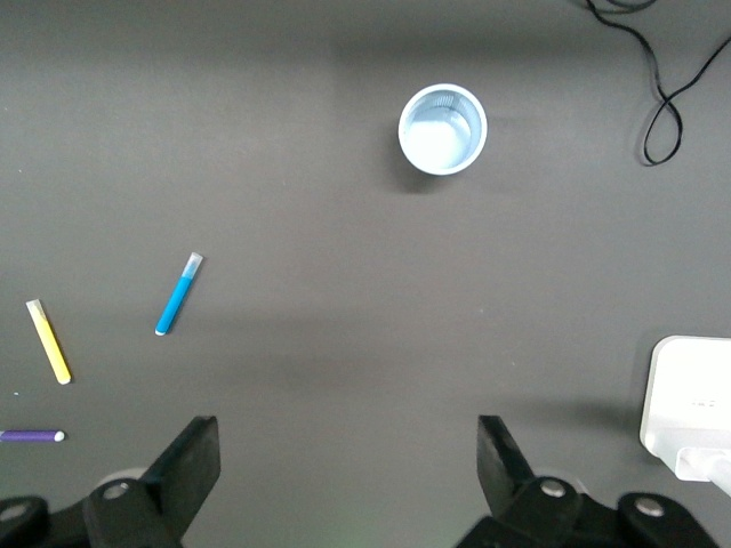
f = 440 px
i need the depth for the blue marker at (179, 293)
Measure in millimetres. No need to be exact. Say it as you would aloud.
six hundred eighteen millimetres
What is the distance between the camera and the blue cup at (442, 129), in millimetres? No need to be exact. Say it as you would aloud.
five hundred forty-three millimetres
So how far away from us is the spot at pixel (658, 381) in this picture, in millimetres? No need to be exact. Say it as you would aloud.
five hundred seventy-two millimetres
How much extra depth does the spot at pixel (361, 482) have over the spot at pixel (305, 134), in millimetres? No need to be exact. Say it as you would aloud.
ninety-three millimetres
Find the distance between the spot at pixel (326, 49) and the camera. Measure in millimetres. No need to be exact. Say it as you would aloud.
five hundred forty-three millimetres
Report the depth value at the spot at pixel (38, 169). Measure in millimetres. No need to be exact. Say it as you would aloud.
six hundred ten millimetres
